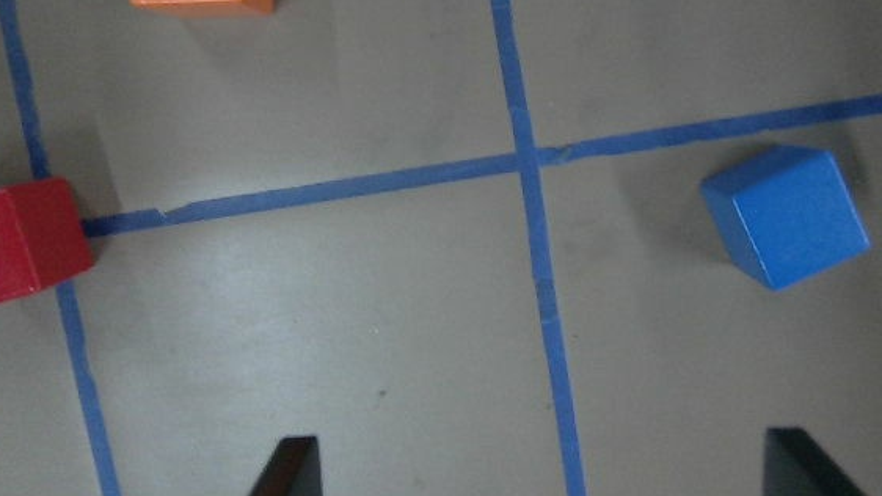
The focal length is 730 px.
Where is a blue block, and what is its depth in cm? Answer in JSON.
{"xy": [782, 207], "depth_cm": 32.4}
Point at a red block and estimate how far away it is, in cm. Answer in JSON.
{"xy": [32, 240], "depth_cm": 33.0}
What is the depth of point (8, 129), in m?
0.367
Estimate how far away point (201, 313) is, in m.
0.379
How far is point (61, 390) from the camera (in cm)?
38.2
